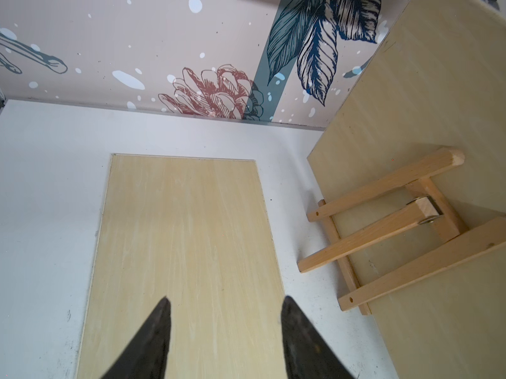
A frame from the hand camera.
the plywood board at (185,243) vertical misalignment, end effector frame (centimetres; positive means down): 15.2
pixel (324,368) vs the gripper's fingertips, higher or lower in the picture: lower
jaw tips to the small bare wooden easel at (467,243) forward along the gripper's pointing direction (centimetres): 8.7
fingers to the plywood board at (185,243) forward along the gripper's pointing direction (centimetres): 21.1
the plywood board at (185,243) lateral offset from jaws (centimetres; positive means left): 6.5
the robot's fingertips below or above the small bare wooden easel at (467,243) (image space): below
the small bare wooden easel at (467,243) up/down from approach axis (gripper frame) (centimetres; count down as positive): 4.3
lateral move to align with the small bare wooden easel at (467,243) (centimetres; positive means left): -22.0
